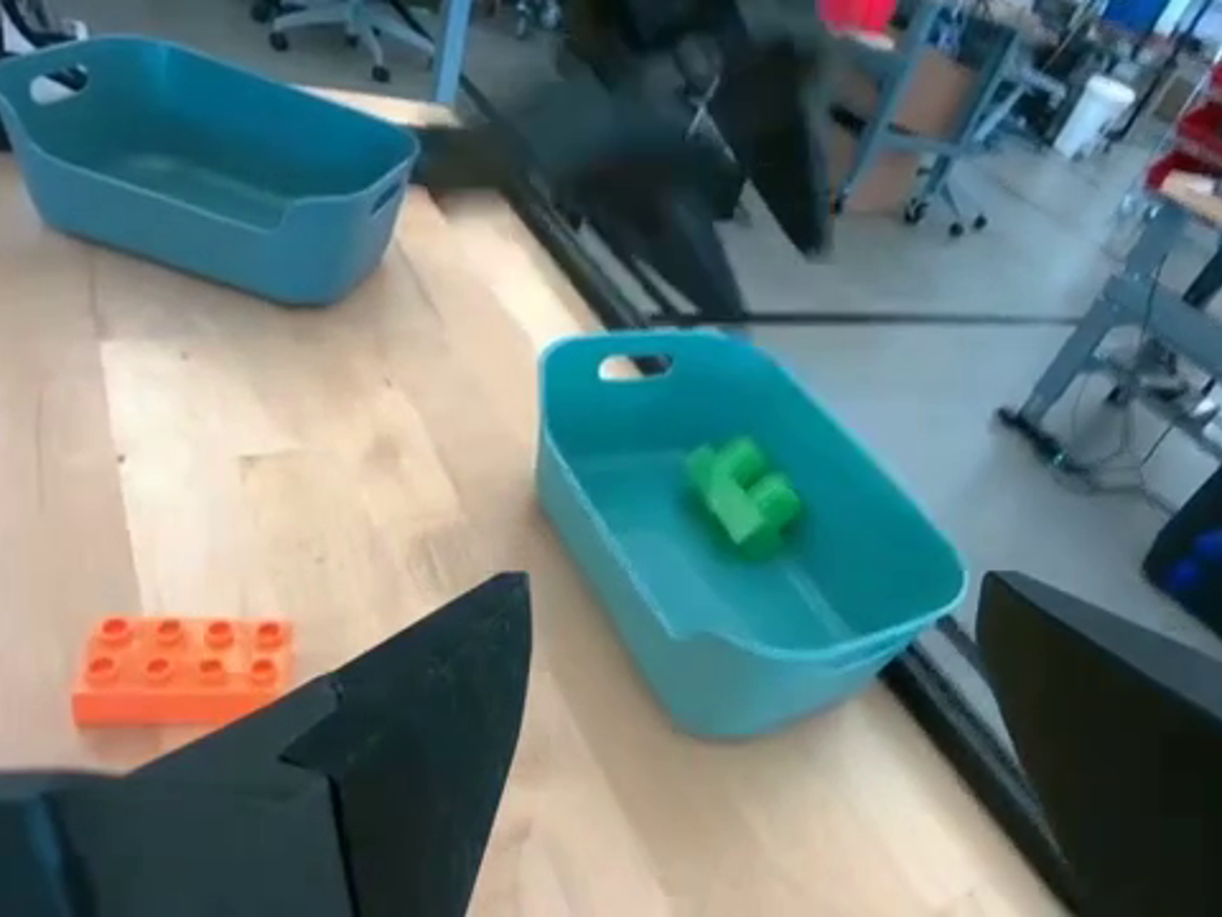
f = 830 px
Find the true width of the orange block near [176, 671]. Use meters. It's about 0.034 m across.
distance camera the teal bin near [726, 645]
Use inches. 11.4 in.
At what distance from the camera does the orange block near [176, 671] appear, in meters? Estimated at 0.274 m.
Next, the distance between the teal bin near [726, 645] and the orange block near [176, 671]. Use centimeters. My estimate is 18.6 cm.
